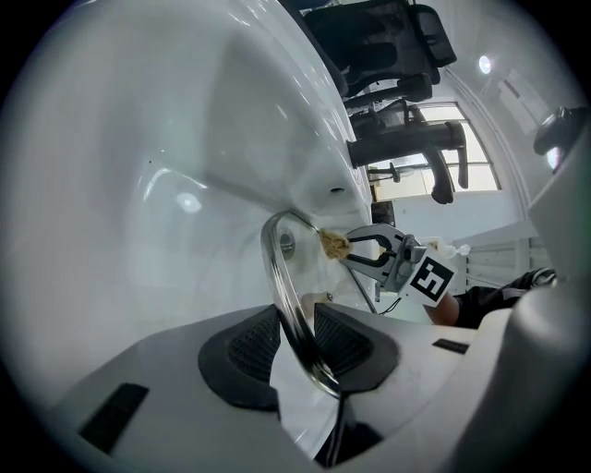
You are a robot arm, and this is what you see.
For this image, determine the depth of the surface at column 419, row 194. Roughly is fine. 110 in
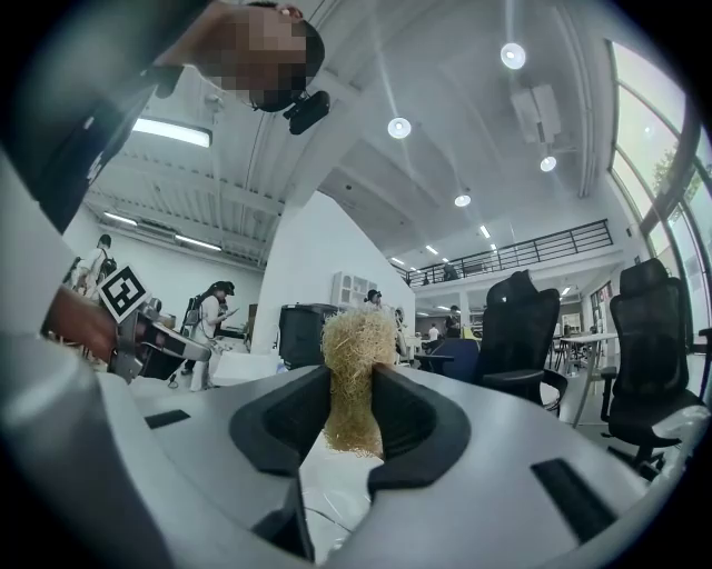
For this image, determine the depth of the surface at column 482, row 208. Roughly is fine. 209 in
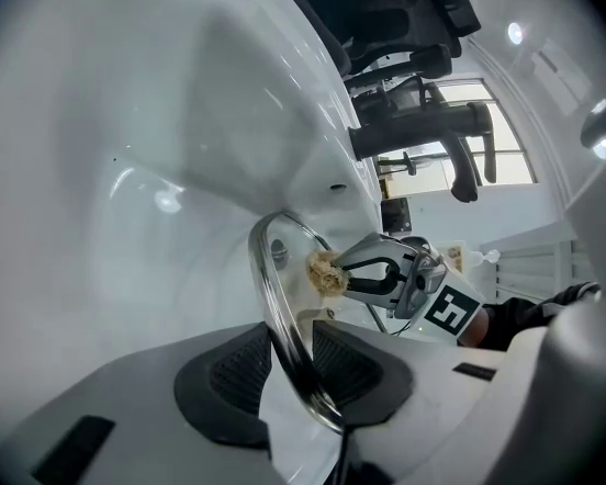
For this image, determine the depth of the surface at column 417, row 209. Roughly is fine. 113 in
